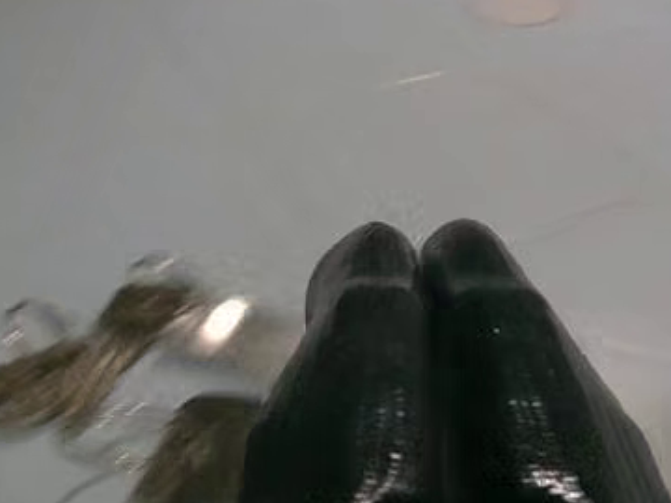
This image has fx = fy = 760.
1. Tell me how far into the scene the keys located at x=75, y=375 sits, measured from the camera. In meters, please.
The camera is 0.195 m from the keys located at x=75, y=375.
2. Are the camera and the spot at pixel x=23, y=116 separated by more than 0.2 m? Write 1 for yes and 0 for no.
1
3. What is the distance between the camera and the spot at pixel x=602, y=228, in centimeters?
The depth is 22.8 cm.
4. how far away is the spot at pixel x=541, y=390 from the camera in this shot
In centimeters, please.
Approximately 6.4 cm.
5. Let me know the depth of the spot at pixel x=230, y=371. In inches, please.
7.5 in, roughly.
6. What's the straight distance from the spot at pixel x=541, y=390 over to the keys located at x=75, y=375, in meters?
Roughly 0.156 m.
